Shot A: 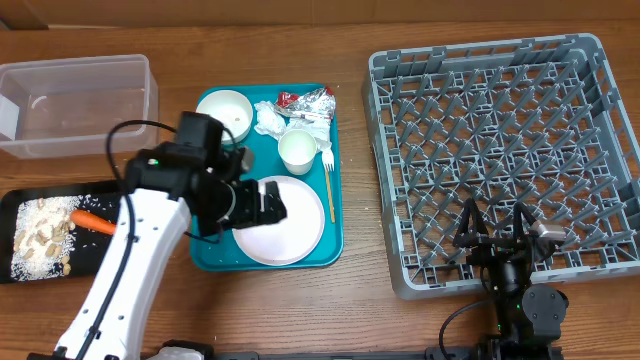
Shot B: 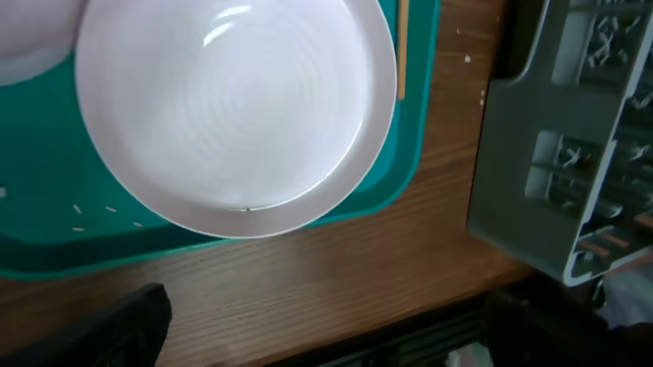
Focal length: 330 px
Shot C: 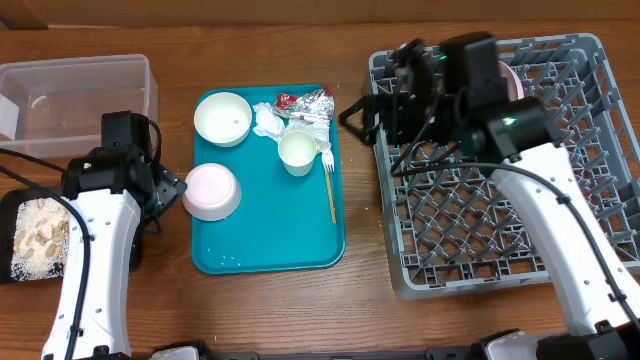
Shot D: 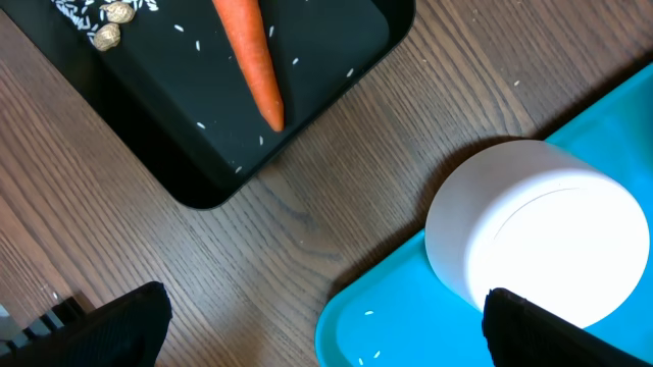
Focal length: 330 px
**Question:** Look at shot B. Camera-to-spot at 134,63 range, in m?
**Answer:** roughly 0.179m

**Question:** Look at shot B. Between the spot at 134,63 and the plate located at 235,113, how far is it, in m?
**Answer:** roughly 0.061m

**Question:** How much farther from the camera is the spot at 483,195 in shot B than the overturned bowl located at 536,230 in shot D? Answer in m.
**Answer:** 0.161m

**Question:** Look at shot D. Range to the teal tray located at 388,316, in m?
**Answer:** roughly 0.245m

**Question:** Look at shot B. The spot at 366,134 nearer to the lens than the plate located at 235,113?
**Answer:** no

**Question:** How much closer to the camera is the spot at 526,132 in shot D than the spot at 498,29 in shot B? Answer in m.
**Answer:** 0.056m

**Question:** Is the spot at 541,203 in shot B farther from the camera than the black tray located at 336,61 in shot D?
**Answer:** yes

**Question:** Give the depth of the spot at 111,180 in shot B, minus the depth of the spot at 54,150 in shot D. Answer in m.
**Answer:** -0.055m

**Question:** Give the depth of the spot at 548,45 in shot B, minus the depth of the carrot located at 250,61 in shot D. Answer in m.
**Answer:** 0.036m

